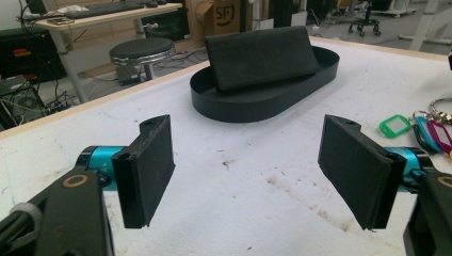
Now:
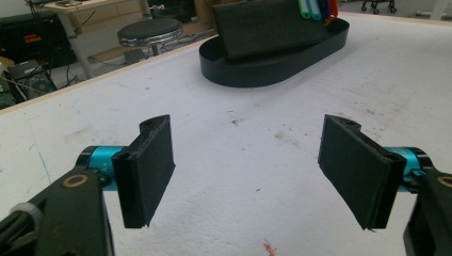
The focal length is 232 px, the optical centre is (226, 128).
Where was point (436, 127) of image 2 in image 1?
hidden
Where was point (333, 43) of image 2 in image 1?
[324, 76]
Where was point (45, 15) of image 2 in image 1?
[36, 30]
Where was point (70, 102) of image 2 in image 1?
[53, 135]
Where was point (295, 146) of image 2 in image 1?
[289, 194]
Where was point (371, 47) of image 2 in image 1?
[361, 80]
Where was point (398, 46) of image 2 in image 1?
[386, 79]
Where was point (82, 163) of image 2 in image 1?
on the gripper
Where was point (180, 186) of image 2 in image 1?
[166, 242]
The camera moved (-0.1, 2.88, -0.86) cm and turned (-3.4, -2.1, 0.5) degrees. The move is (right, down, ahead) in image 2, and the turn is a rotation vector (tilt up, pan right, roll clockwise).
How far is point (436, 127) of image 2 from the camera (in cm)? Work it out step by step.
Match in image 1: hidden, so can't triangulate
Depth by eye ≈ 21.9 cm
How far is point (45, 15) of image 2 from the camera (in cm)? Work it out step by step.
Match in image 1: (36, 30)
Lens distortion: small
Without the rotation = (36, 30) rotated by (3.4, 2.1, -0.5) degrees = (44, 18)
Disparity in y = 18 - 15 = 3 px, too small to triangulate
Depth by eye ≈ 176.6 cm
